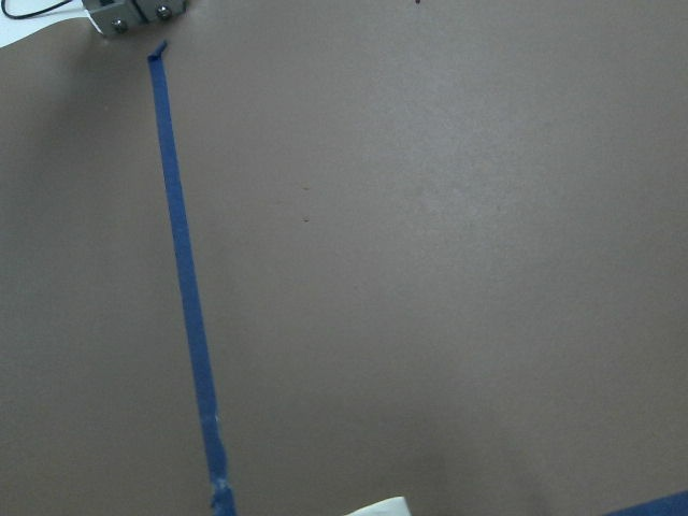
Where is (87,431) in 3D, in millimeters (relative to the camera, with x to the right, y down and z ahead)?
(-136, 92, 261)

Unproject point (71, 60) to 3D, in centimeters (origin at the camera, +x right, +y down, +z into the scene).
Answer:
(-20.0, -14.3, 36.2)

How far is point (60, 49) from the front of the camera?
36.8cm

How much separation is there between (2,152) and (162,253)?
15.1 centimetres

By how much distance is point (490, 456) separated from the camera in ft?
0.764

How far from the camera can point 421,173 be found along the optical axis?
293 millimetres

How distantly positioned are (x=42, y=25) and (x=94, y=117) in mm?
110

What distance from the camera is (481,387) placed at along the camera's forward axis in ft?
0.803

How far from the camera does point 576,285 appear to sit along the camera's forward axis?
0.257m

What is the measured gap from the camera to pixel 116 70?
0.353m

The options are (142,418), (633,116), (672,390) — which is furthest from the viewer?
(633,116)

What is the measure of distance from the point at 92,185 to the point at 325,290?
0.560 feet

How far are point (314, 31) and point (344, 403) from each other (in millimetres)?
248

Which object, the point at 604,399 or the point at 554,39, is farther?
the point at 554,39

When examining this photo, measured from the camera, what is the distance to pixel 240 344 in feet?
0.880

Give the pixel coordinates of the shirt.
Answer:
(376, 505)

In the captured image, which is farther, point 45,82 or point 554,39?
point 45,82

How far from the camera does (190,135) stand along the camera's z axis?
0.324 metres
